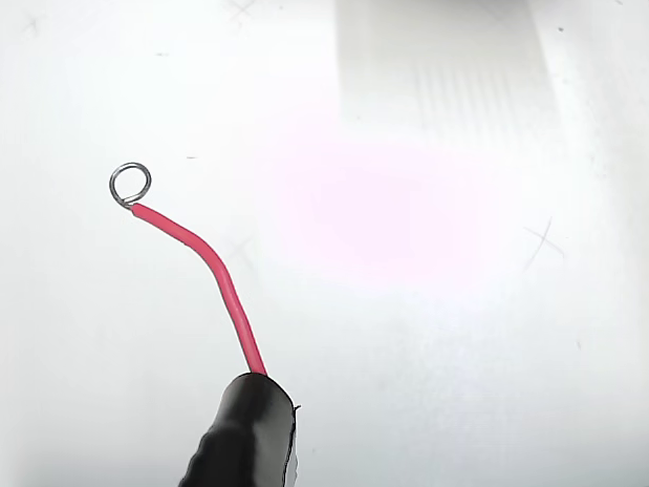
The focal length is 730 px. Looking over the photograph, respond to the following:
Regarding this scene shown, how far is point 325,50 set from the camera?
300 millimetres

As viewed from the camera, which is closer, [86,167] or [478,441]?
[478,441]

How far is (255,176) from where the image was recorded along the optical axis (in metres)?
0.273

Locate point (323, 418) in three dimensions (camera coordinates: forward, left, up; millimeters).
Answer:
(233, 0, -57)

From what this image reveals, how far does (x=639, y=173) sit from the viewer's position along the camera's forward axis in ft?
0.897

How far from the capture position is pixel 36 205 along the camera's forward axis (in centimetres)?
27.0

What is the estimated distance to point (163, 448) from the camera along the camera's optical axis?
0.749 ft

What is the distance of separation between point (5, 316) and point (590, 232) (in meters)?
0.227

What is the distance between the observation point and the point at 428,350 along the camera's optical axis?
243 millimetres

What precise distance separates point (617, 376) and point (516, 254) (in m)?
0.060

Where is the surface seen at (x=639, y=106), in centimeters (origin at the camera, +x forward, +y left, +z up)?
(28.8, -13.9, 6.1)

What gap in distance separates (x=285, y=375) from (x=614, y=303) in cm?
12.3

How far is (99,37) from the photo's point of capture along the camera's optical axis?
12.08 inches

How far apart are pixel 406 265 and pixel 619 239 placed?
8.6 cm

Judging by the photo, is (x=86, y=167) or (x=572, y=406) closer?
(x=572, y=406)

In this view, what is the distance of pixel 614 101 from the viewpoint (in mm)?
289

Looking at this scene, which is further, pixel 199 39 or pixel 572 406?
pixel 199 39

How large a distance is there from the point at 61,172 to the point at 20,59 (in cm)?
7.5

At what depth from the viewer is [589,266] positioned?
255 mm

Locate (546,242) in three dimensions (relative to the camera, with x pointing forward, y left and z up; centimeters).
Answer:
(26.0, -8.3, 0.0)

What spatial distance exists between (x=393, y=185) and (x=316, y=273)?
1.80 inches
